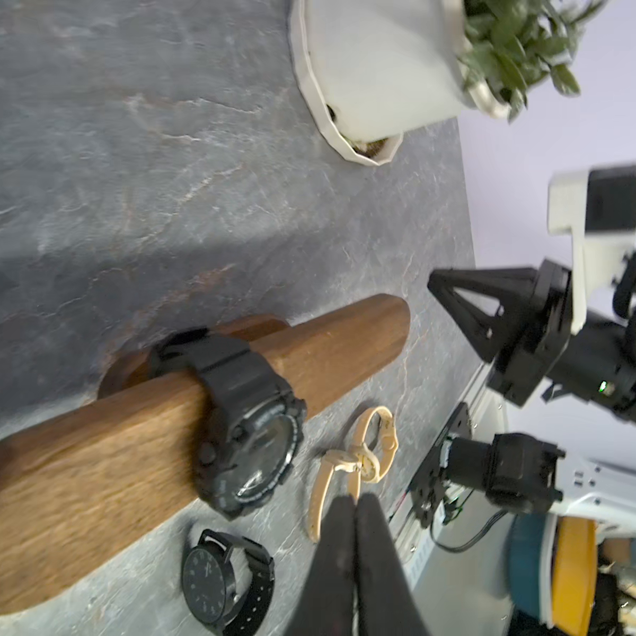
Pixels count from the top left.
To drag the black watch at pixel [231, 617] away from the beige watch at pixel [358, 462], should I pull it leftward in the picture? yes
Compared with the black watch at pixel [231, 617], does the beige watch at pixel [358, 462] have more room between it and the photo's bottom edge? yes
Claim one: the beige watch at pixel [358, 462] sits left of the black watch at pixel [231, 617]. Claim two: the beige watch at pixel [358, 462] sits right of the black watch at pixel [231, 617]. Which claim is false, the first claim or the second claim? the first claim
